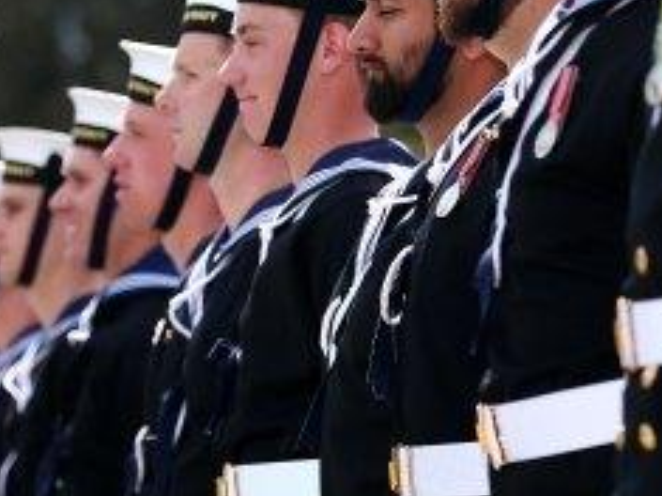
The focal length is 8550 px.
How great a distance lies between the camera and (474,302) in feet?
49.9

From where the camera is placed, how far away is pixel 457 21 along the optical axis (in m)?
16.6

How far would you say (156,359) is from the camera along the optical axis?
69.9 feet

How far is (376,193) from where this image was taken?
18675 mm

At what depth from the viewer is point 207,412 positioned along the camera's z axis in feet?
65.5

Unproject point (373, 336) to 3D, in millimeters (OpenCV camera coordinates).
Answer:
(81, 170, 16364)

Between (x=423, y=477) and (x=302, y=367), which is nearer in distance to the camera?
(x=423, y=477)

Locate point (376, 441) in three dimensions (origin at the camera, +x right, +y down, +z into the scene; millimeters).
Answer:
(88, 376, 16647)

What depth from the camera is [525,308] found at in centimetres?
1361

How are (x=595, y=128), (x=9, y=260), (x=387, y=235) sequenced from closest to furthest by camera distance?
1. (x=595, y=128)
2. (x=387, y=235)
3. (x=9, y=260)

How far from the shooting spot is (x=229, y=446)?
18.8m

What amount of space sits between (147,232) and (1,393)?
2.15 meters

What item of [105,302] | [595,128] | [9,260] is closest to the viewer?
[595,128]

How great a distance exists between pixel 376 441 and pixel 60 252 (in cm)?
1241

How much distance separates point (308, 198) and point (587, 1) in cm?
477

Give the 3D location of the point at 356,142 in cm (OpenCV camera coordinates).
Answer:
(6, -24, 1960)

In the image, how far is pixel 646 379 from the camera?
12.0 m

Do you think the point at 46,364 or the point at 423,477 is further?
the point at 46,364

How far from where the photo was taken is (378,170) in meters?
18.9

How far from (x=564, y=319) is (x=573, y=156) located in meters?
0.27

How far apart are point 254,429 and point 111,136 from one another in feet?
28.9

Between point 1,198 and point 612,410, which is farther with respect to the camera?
point 1,198

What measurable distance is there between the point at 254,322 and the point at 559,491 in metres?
5.19
